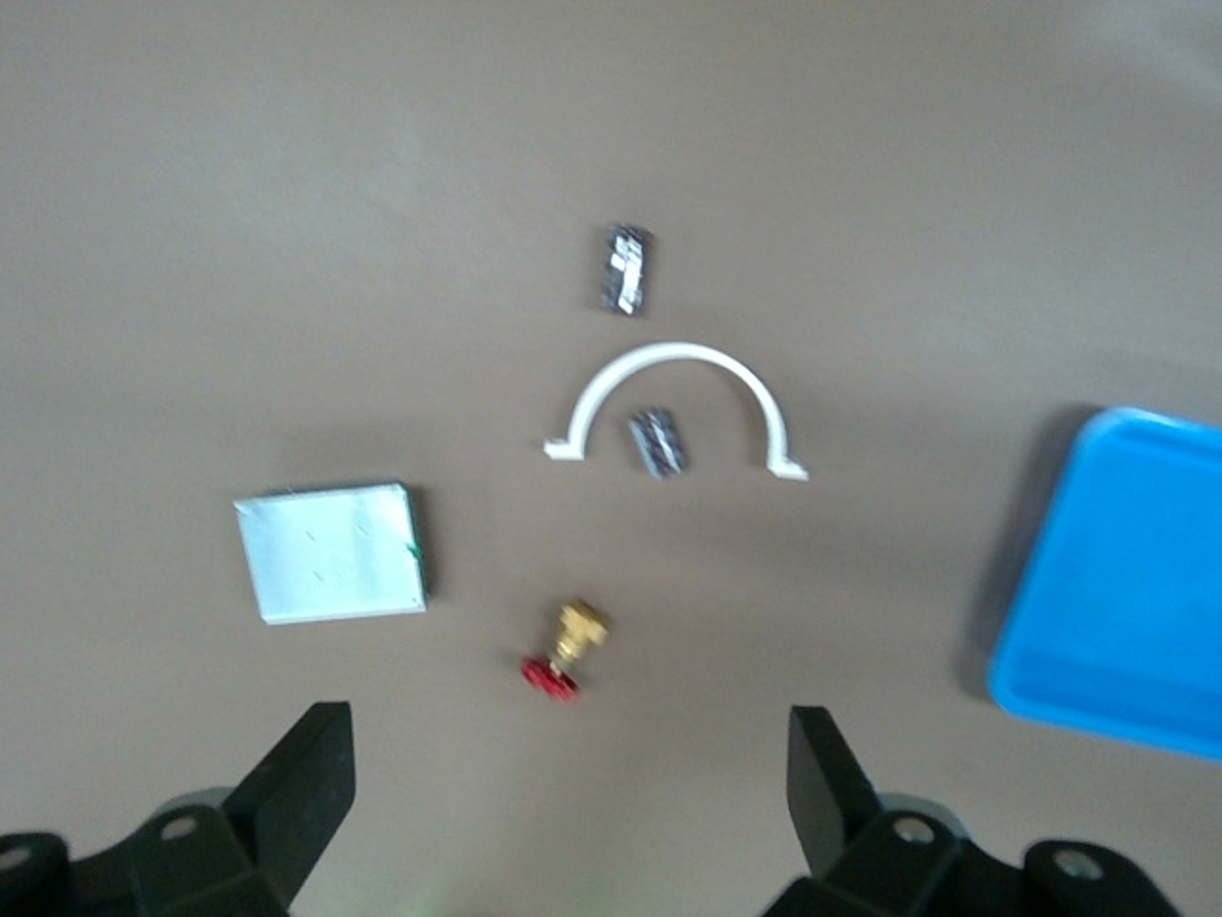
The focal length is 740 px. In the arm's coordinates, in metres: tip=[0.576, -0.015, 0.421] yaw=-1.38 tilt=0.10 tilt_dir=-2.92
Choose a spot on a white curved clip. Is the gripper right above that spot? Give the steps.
White curved clip: at (566, 449)
Where the gripper would land: (602, 446)
Offset right in the image ≈ -0.027 m
Offset up in the image ≈ 0.001 m
Image right, in the arm's axes = (cos(yaw), sin(yaw)) = (cos(-1.38), sin(-1.38)) = (0.190, -0.982)
Image up, in the arm's axes = (-sin(yaw), cos(yaw)) = (0.982, 0.190)
Move = offset right × image right + offset up × image up = -0.027 × (0.190, -0.982) + 0.001 × (0.982, 0.190) = (-0.004, 0.027) m
New position = tip + move = (0.576, -0.015) + (-0.004, 0.027) = (0.572, 0.012) m
Distance to move = √((-0.004)² + 0.027²) = 0.027 m
Lined up (within 0.02 m)? 0.027 ≥ 0.02, so no
